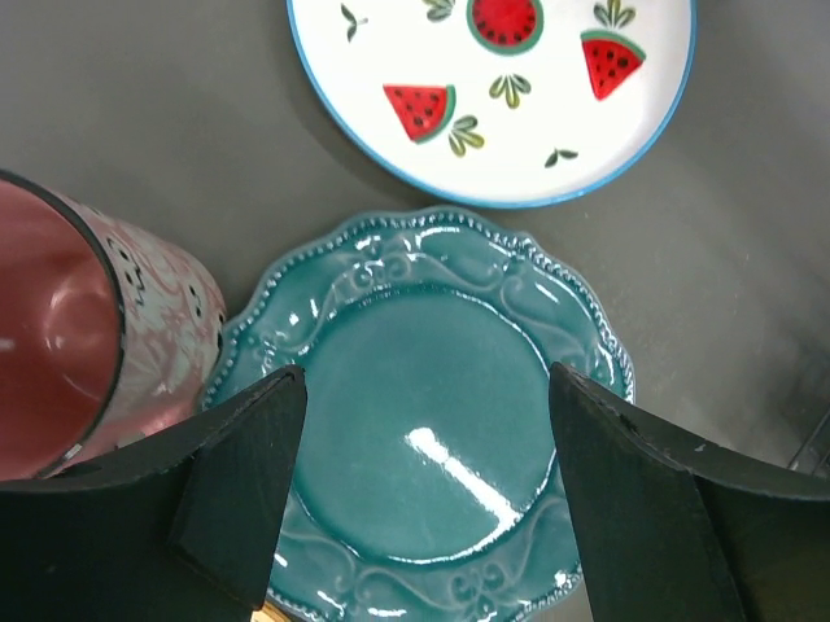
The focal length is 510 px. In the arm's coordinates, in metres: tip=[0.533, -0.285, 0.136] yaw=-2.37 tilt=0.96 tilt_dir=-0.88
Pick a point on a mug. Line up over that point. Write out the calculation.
Mug: pixel (78, 351)
Where the gripper would land: (402, 368)
Gap right in the picture ≈ -0.146 m
Gap up in the picture ≈ 0.008 m
Picture right, in the arm's axes = (cos(yaw), sin(yaw)) = (cos(-2.37), sin(-2.37)) = (-0.717, -0.697)
Picture up, in the arm's axes = (-sin(yaw), cos(yaw)) = (0.697, -0.717)
Move = gap right × picture right + gap up × picture up = -0.146 × (-0.717, -0.697) + 0.008 × (0.697, -0.717) = (0.110, 0.096) m
Goal = tip + move = (0.533, -0.285) + (0.110, 0.096) = (0.643, -0.189) m
Length of the move = √(0.110² + 0.096²) = 0.146 m
Lined up already (within 0.02 m)? 0.146 ≥ 0.02, so no
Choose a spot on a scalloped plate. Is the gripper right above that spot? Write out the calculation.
Scalloped plate: pixel (428, 429)
Where the gripper would land: (402, 368)
Gap right in the picture ≈ 0.012 m
Gap up in the picture ≈ -0.030 m
Picture right, in the arm's axes = (cos(yaw), sin(yaw)) = (cos(-2.37), sin(-2.37)) = (-0.717, -0.697)
Picture up, in the arm's axes = (-sin(yaw), cos(yaw)) = (0.697, -0.717)
Move = gap right × picture right + gap up × picture up = 0.012 × (-0.717, -0.697) + (-0.030) × (0.697, -0.717) = (-0.030, 0.013) m
Goal = tip + move = (0.533, -0.285) + (-0.030, 0.013) = (0.503, -0.272) m
Length of the move = √((-0.030)² + 0.013²) = 0.033 m
Lined up (within 0.02 m)? 0.033 ≥ 0.02, so no
